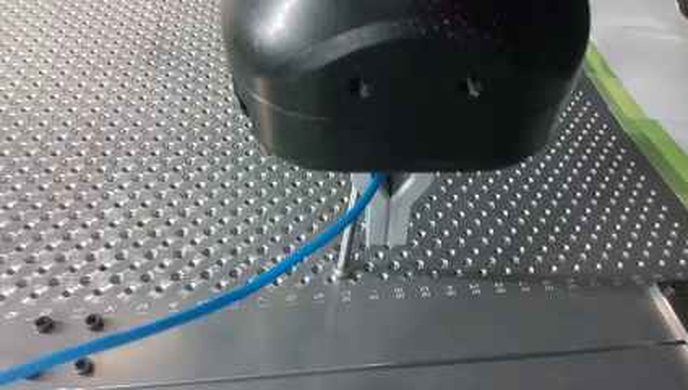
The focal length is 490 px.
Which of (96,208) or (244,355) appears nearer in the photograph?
(244,355)

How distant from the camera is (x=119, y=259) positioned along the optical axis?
36.0 centimetres

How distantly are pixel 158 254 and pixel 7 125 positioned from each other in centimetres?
20.5

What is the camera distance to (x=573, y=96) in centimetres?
57.0

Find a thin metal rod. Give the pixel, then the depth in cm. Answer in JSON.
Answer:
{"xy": [349, 239], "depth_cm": 34.6}

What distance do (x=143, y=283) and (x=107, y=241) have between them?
4.9 cm

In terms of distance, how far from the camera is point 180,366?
12.20 inches

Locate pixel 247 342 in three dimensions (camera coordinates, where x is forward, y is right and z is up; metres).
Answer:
(0.326, -0.067, -0.087)

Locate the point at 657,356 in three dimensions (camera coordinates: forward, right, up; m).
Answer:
(0.354, 0.221, -0.105)

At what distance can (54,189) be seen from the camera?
39.3cm

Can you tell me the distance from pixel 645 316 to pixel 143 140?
43.8 centimetres

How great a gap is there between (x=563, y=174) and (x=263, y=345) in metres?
0.33

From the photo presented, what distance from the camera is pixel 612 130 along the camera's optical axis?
1.756 feet

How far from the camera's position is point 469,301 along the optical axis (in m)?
0.37

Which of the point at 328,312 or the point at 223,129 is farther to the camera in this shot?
the point at 223,129

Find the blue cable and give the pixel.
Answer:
(242,288)

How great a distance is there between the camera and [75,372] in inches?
11.78

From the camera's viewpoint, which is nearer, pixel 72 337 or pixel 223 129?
pixel 72 337

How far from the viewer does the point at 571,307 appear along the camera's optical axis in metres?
0.37
